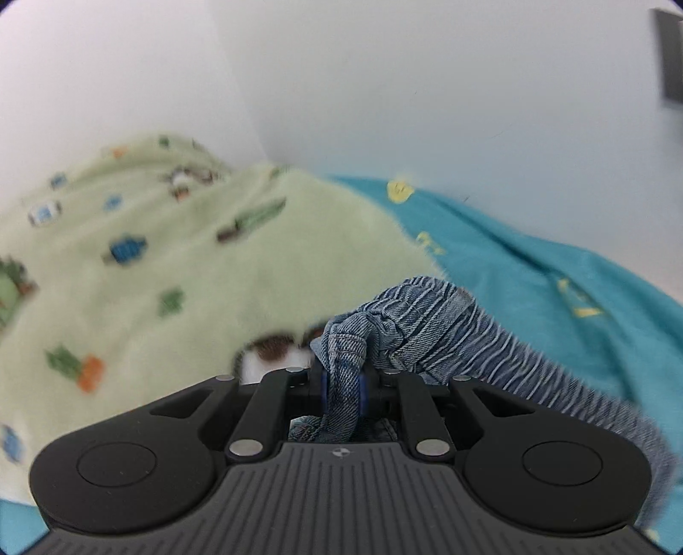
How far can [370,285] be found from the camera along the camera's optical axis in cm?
22.2

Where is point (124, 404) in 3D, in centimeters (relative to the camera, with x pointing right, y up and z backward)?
(-17.4, -10.0, -19.5)

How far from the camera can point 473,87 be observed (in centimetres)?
28.5

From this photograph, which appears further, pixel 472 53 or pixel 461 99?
pixel 461 99

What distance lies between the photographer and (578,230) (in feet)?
0.909

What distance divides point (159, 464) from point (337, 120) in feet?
1.905

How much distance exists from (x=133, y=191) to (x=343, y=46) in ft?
1.298

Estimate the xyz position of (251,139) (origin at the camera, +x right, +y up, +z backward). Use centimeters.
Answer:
(-26.4, 40.3, -82.9)

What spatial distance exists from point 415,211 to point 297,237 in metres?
0.211

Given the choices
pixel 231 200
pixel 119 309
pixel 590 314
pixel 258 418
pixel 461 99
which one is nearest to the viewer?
pixel 258 418

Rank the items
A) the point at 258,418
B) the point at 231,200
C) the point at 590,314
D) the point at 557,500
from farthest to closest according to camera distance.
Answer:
the point at 231,200 > the point at 590,314 > the point at 258,418 > the point at 557,500

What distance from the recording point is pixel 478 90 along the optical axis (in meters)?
0.283

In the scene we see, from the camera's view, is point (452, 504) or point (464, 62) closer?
point (452, 504)

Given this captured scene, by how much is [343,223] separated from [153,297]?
18.8cm

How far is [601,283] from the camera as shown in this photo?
0.215m

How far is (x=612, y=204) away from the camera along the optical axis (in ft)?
0.741

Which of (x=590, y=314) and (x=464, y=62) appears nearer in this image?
(x=590, y=314)

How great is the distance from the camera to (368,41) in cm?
34.8

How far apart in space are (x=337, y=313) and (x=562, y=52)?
0.304m

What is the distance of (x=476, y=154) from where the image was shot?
1.129 ft

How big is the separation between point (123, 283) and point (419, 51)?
0.428 meters

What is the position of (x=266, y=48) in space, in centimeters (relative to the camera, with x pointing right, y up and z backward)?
(-16.4, 49.4, -53.4)

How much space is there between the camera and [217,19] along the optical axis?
0.597 meters
